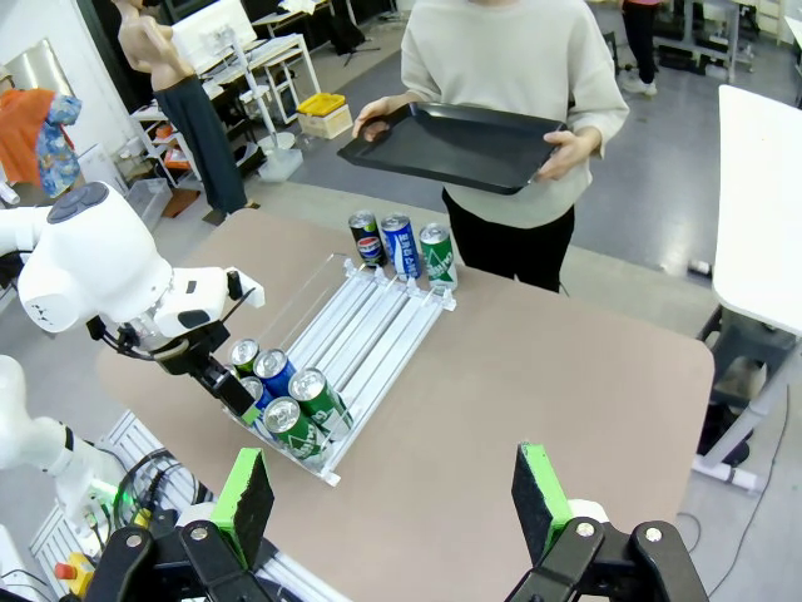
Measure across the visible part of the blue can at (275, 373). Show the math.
True span ~ 4.8 cm
Endpoints: (264, 383), (290, 361)
Apparent span = sqrt((290 - 264)**2 + (383 - 361)**2) = 34 px
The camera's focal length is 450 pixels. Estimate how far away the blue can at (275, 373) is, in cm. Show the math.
Depth = focal length * true span / apparent span = 450 * 4.8 / 34 = 63.5 cm
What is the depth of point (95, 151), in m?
3.113
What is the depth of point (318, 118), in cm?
314.4
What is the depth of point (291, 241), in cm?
103.4
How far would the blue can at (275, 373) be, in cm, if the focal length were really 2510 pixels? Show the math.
Depth = focal length * true span / apparent span = 2510 * 4.8 / 34 = 354.4 cm
